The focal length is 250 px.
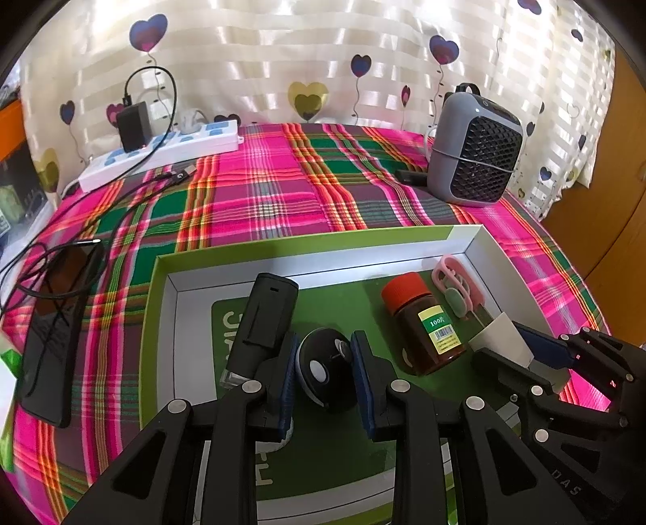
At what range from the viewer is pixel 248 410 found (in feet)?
0.222

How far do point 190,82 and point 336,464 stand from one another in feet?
1.531

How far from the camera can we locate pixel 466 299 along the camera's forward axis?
0.483 feet

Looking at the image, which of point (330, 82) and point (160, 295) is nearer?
point (160, 295)

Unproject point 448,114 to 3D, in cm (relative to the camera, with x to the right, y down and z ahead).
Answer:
(12.3, -15.5, 18.3)

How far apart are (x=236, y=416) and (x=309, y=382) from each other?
0.041 meters

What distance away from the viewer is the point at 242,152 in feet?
0.923

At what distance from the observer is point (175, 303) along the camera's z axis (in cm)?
13.7

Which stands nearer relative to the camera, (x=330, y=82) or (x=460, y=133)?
(x=460, y=133)

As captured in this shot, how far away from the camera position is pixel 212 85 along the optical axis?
0.274 m

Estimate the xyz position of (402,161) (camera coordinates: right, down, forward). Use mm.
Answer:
(113, -158, 312)

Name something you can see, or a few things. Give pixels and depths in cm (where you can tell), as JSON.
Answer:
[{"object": "pink clip", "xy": [454, 285], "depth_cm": 15.4}, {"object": "black round disc", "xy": [323, 370], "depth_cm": 10.2}, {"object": "black phone", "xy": [57, 323]}, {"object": "shallow green-and-white box", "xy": [164, 323], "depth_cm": 11.6}, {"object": "red cap", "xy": [405, 289], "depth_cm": 13.2}, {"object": "white power strip", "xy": [162, 150], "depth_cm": 24.3}]

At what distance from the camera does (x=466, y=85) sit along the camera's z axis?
7.51 inches

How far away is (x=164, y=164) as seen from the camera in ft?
0.838

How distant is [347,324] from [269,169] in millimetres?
198

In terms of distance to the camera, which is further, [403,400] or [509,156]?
[509,156]

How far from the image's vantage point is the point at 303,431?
4.10 inches

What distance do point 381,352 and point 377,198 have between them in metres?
0.153
